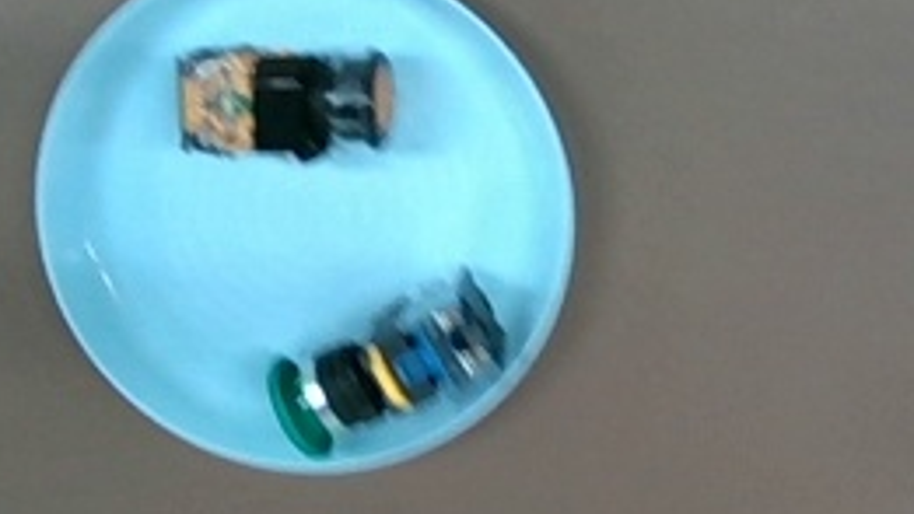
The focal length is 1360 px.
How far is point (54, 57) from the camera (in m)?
0.479
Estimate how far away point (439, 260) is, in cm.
48.5
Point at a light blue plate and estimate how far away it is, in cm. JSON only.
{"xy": [197, 267], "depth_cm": 48.8}
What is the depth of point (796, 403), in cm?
49.6
